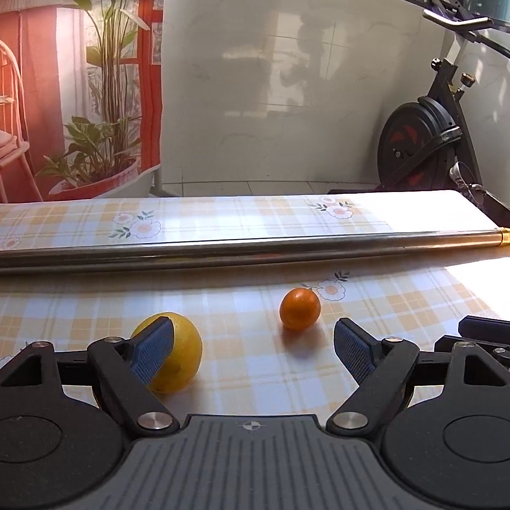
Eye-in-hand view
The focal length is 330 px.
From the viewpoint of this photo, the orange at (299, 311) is 27.8 cm away.
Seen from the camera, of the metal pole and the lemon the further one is the metal pole.
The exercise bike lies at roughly 108.5 cm from the camera.
